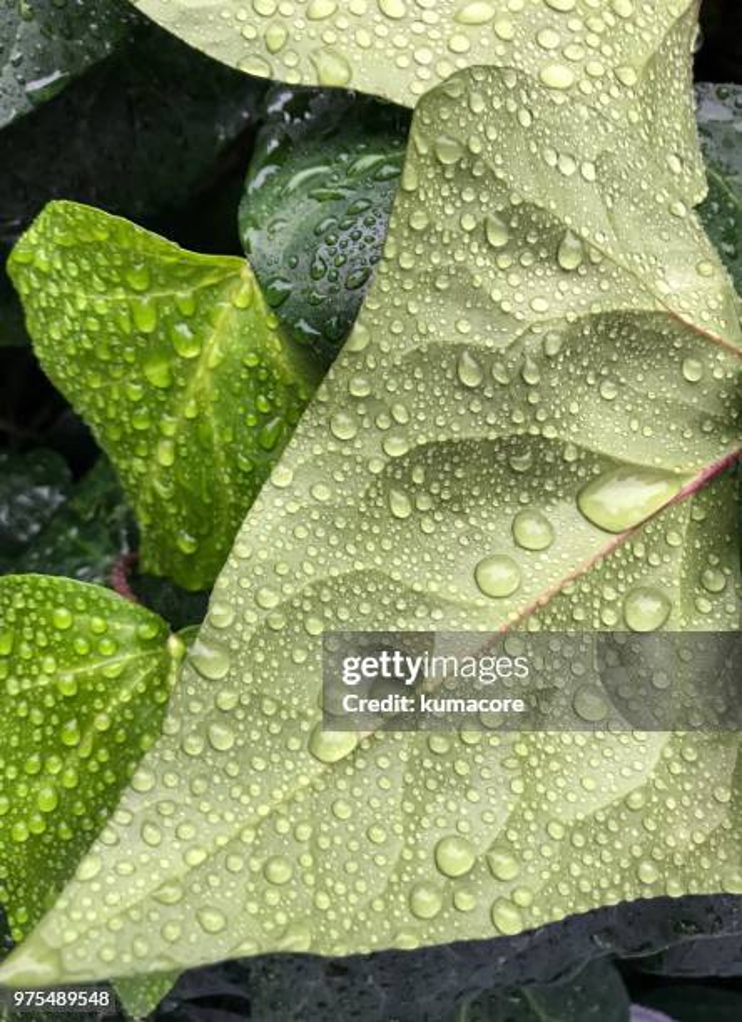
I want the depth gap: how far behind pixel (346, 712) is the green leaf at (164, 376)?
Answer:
23 millimetres
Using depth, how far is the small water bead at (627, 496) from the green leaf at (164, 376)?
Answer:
42 millimetres
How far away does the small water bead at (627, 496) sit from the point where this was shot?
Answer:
119 millimetres
